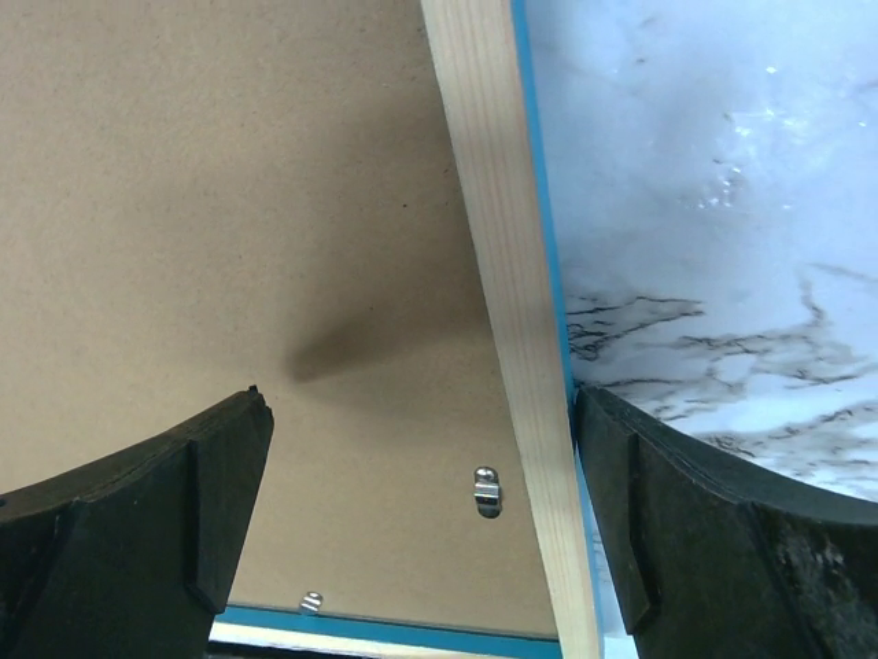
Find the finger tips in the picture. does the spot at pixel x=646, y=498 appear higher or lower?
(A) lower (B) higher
A
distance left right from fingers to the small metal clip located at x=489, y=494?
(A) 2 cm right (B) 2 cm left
A
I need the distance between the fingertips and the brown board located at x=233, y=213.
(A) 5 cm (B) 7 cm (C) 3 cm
B
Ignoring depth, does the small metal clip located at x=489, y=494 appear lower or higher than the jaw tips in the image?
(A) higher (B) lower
B
